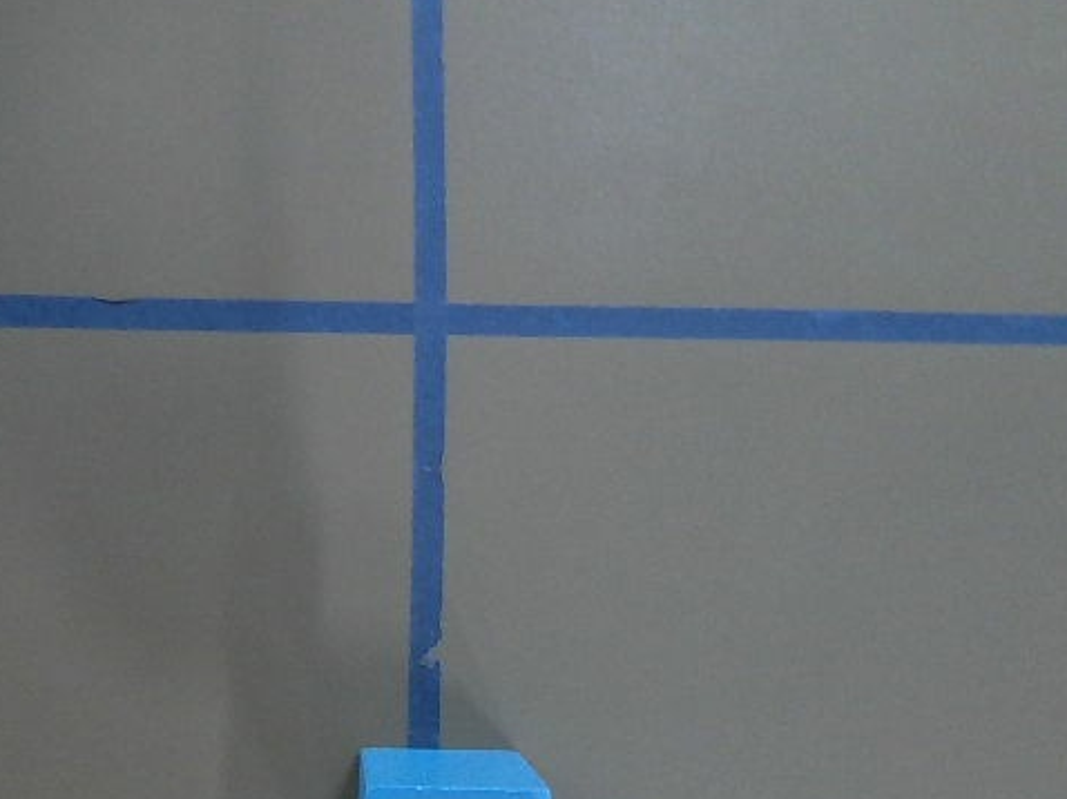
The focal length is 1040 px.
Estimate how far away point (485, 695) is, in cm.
31.3
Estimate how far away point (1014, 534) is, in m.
0.326
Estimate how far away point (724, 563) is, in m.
0.319
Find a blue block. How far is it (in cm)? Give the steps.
Position in the image: (405, 782)
Edge pixels: (360, 791), (550, 791)
Apparent size = 550 - 360 = 190 px
Real size ≈ 4.8 cm
Distance = focal length · real size / apparent size = 1040 · 4.8 / 190 = 26.3 cm
